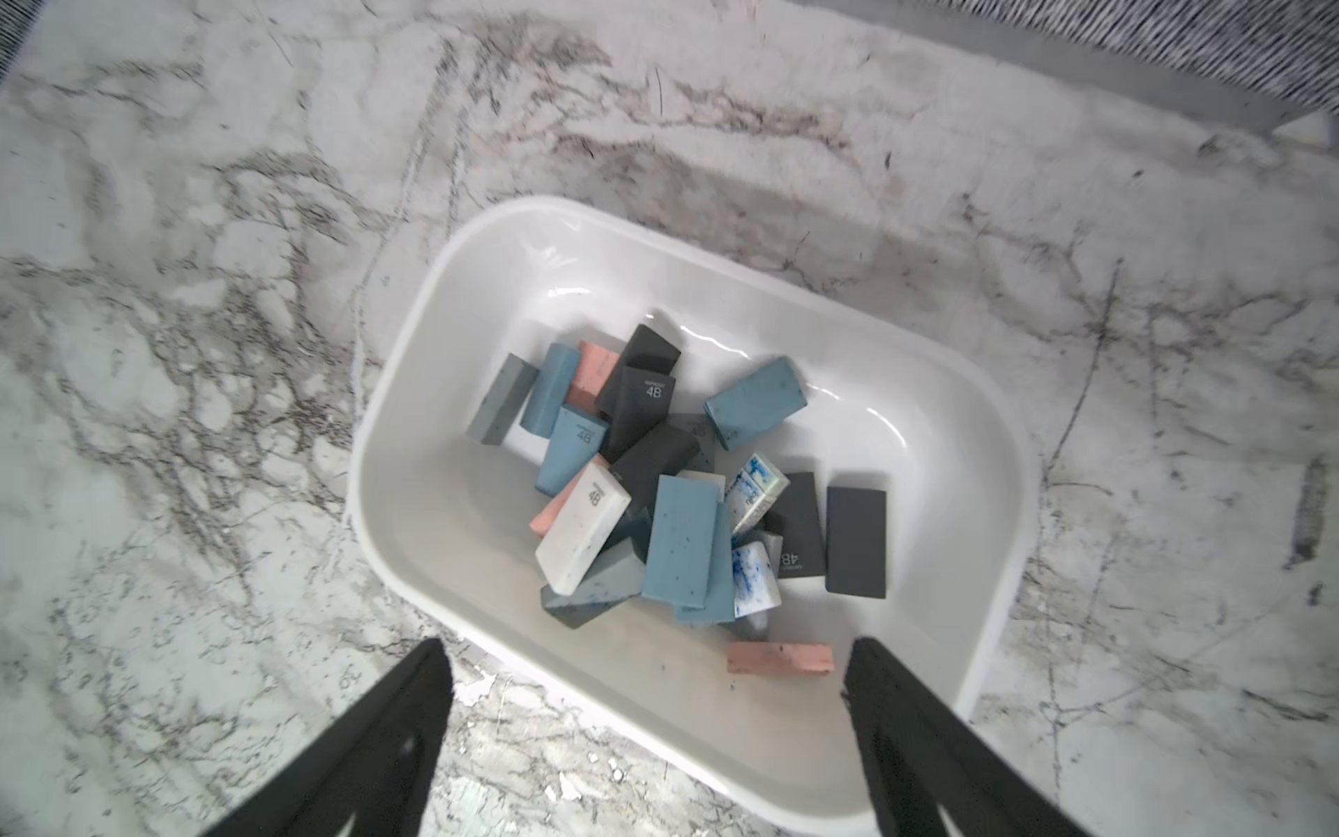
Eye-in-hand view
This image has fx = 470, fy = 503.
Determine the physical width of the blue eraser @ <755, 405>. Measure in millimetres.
26
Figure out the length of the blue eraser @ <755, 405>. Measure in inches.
2
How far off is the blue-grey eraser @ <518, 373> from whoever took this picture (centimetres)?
24
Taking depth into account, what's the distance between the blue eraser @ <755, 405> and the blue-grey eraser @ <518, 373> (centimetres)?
12
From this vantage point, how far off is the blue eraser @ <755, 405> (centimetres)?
22
